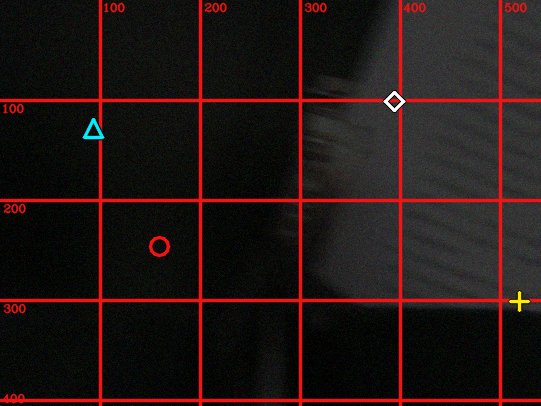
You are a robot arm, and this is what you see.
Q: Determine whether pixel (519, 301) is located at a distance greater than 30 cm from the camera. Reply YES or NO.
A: NO
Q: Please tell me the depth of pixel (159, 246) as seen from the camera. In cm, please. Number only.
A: 15.7
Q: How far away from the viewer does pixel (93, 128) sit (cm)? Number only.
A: 14.8
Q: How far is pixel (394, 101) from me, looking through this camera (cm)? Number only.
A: 15.8
